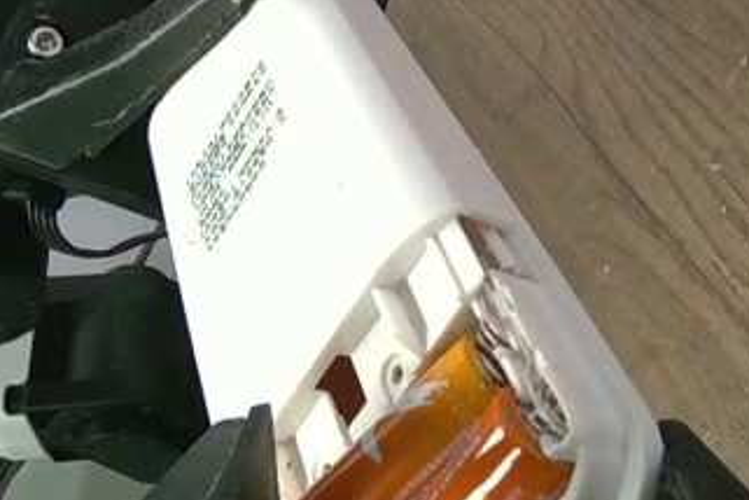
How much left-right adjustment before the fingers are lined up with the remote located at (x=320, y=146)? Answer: About 2.3 centimetres left.
